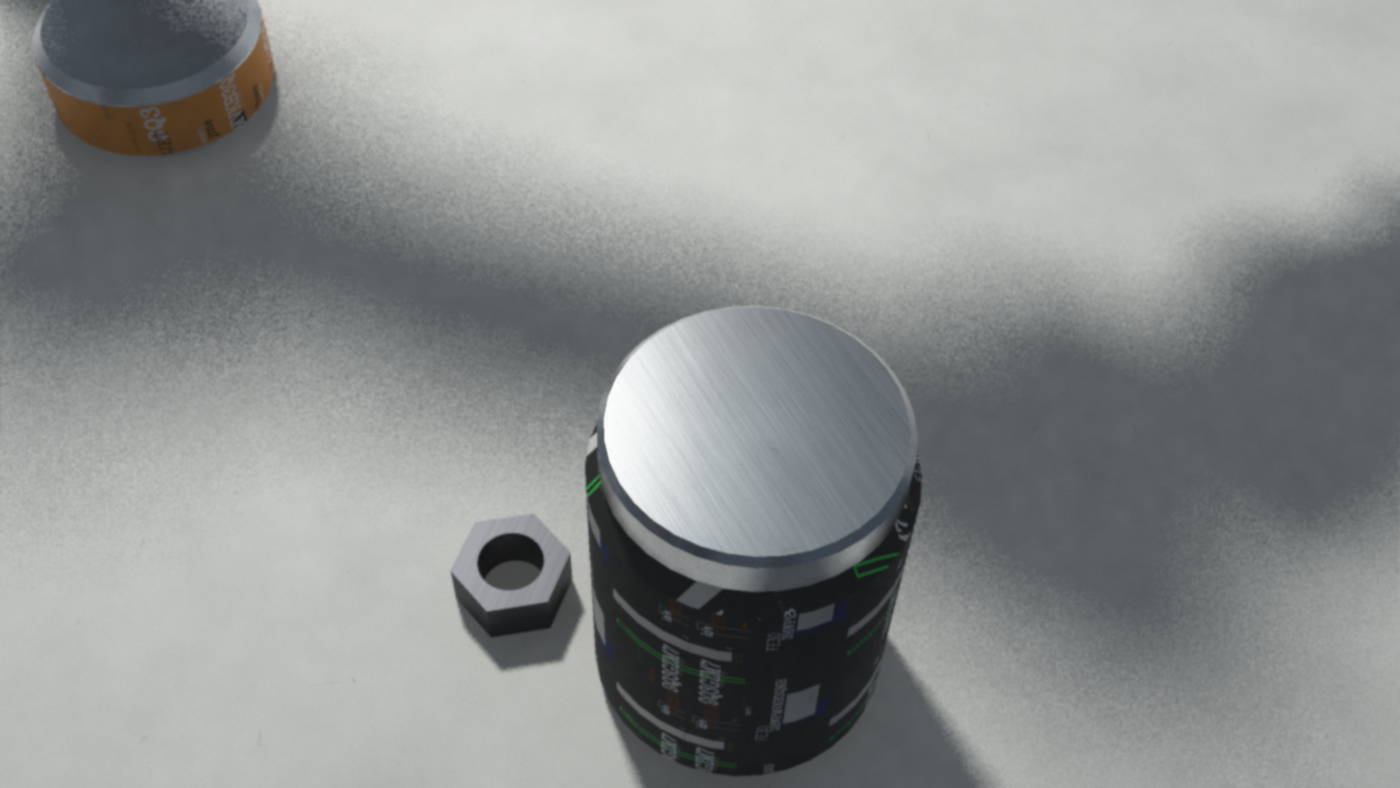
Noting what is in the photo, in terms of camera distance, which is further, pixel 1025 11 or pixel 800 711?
pixel 1025 11

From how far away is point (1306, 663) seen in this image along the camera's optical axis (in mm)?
502

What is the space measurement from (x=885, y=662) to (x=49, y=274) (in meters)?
0.329

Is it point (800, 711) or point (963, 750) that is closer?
point (800, 711)

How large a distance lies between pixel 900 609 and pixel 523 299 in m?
0.178

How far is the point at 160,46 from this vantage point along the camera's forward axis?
606mm

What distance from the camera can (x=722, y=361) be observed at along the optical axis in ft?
1.364

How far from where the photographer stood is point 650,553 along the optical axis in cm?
39.5

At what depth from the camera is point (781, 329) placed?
42.2 cm

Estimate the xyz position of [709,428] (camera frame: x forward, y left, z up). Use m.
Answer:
(0.403, -0.002, -0.009)

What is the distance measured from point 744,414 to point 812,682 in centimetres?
7.7

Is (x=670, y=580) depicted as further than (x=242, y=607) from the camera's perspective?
No

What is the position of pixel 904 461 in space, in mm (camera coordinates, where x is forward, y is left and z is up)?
(398, -50, -17)

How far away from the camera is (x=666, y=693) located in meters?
0.439

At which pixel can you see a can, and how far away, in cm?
[154, 71], 59.8 cm

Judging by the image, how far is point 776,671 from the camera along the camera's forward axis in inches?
16.43

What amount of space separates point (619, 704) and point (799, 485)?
11.5cm

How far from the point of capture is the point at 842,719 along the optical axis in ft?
1.523
